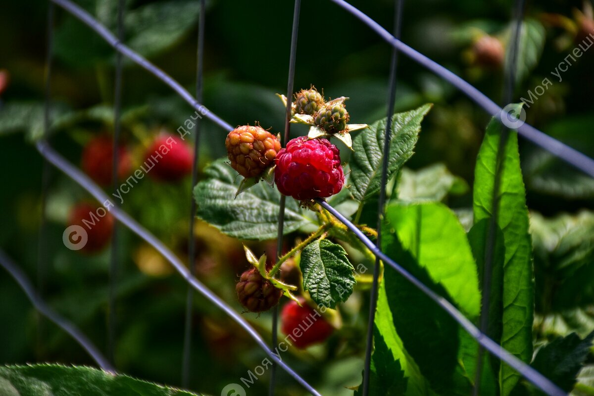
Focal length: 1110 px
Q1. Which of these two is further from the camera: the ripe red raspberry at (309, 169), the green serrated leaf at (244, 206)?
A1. the green serrated leaf

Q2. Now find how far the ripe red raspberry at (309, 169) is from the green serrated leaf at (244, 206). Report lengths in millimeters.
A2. about 52mm

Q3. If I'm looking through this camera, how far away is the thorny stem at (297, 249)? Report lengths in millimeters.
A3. about 284mm

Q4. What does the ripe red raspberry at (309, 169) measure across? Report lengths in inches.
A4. about 0.7in

